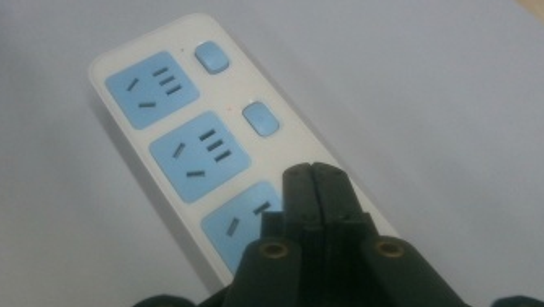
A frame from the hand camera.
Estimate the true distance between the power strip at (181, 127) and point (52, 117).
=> That's roughly 0.082 meters.
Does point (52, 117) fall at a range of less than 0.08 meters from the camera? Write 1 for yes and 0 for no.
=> 0
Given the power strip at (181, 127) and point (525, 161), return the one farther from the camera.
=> Point (525, 161) is the farther one.
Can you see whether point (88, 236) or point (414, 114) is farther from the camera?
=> Point (414, 114) is more distant.
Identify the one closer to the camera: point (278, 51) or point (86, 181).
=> It's point (86, 181).
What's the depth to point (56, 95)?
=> Estimated at 0.197 meters.
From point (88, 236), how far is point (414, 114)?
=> About 0.187 meters apart.
